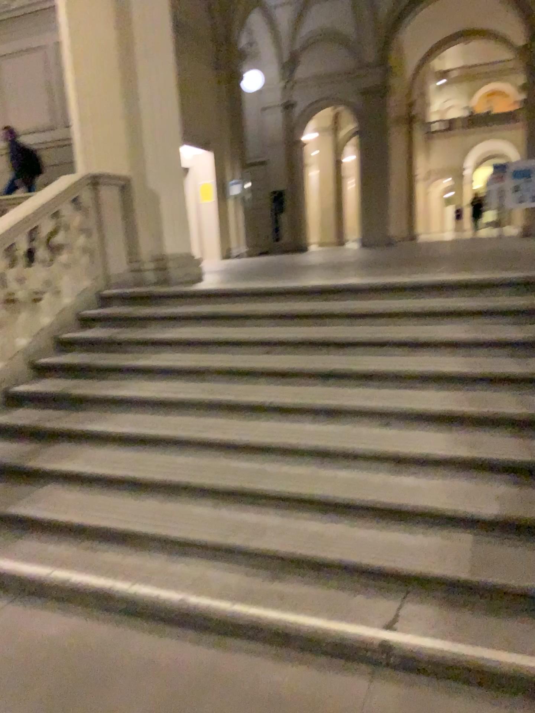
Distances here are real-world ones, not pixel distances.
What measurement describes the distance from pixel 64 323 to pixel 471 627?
3850 mm

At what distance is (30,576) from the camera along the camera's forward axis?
9.63 feet

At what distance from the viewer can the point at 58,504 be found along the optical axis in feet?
10.7

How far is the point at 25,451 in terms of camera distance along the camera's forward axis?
359cm

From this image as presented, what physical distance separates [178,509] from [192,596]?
49 cm

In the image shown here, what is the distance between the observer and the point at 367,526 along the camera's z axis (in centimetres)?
273

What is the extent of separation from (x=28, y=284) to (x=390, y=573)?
346 centimetres

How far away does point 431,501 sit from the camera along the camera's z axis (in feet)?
9.09

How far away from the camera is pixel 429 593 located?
97.6 inches

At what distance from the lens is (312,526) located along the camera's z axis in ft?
9.13

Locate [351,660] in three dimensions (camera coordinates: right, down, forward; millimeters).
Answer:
(337, 1239, 2352)

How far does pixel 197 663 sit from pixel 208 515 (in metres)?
0.72

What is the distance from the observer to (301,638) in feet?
7.99

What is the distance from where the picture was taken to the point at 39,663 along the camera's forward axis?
244 cm

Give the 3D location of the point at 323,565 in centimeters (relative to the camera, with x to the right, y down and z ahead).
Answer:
(26, 100, 274)

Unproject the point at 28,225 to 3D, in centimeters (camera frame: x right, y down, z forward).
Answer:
(-184, -95, 455)

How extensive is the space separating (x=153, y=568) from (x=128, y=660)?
479 millimetres
